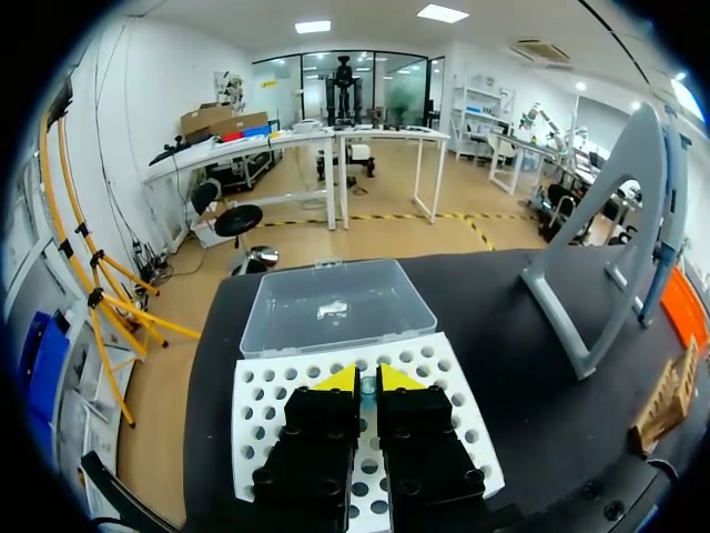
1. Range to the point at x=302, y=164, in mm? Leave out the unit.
3105
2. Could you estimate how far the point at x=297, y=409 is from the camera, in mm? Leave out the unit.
73
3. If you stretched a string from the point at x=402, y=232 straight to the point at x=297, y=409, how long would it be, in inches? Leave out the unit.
69.1
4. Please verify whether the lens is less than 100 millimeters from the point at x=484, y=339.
No.
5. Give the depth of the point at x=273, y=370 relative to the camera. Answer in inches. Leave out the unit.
4.6
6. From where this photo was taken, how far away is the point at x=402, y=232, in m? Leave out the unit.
1.759
